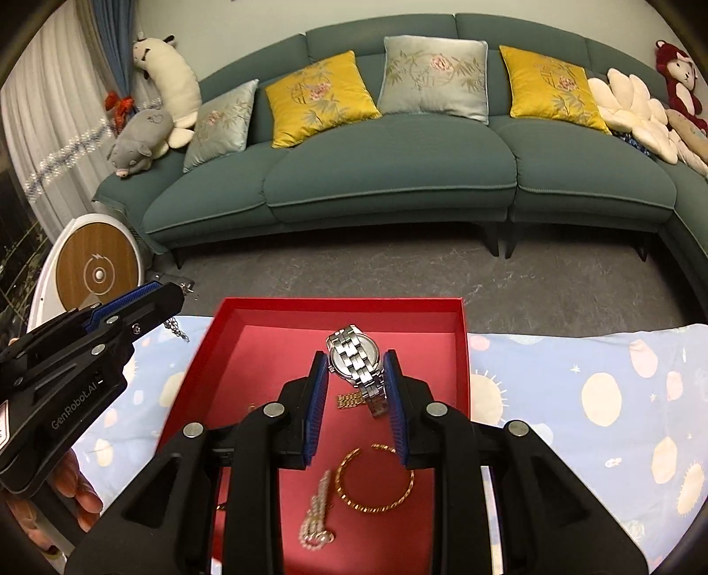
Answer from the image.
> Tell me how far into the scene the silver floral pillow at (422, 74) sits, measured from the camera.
Approx. 73.6 cm
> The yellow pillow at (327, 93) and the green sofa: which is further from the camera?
The yellow pillow
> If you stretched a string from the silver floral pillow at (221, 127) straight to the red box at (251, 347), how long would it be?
Approx. 113.9 cm
